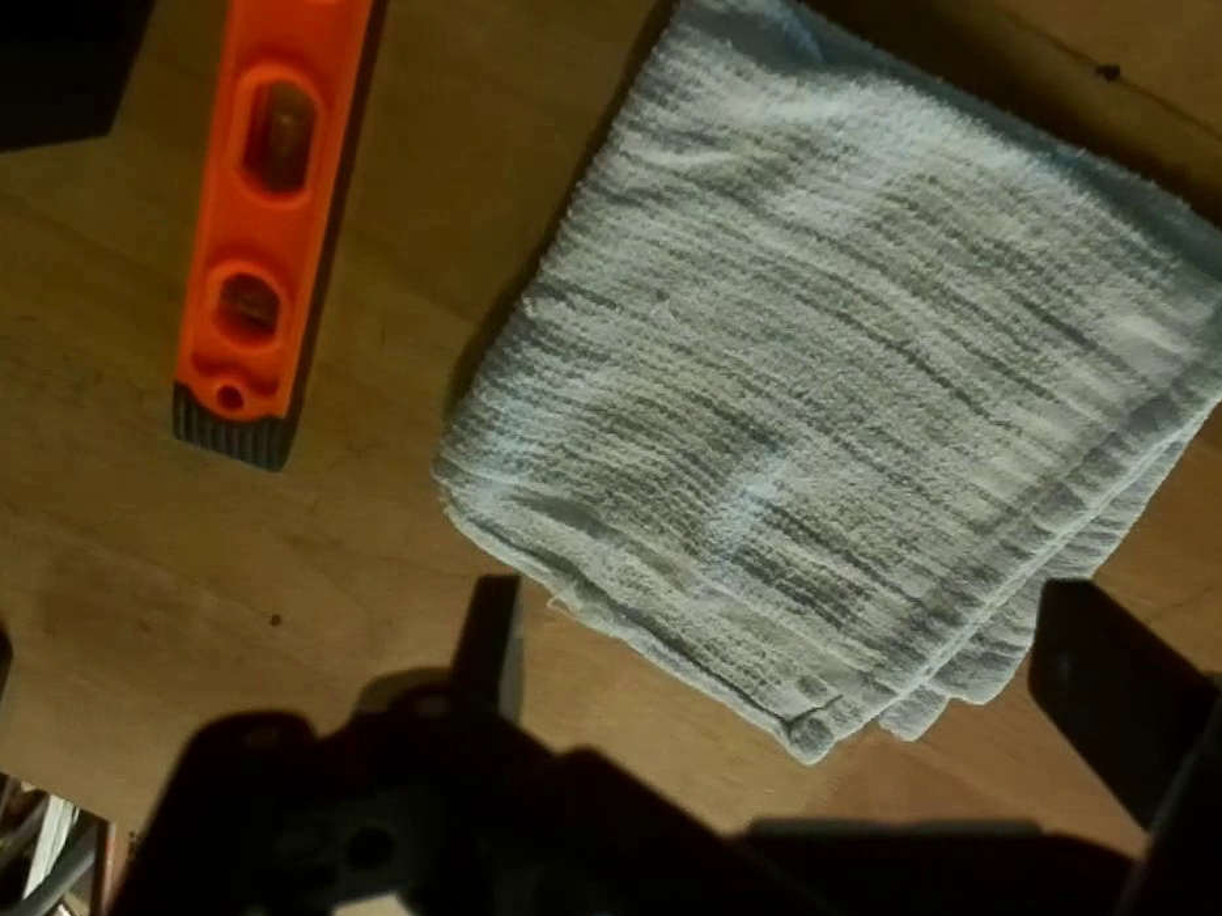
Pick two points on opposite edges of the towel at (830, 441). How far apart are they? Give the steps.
Actual size ≈ 21.2 cm
Opposite edges: (694, 684), (1011, 118)
Apparent size = sqrt((1011 - 694)^2 + (684 - 118)^2) = 649 px
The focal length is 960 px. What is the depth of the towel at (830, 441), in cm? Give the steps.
Depth = focal length * actual size / apparent size = 960 * 21.2 / 649 = 31.4 cm
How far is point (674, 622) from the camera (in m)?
0.347
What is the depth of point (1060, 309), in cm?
28.0
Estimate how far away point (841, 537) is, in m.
0.324
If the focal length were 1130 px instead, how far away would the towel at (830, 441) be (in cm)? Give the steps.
Depth = focal length * actual size / apparent size = 1130 * 21.2 / 649 = 36.9 cm
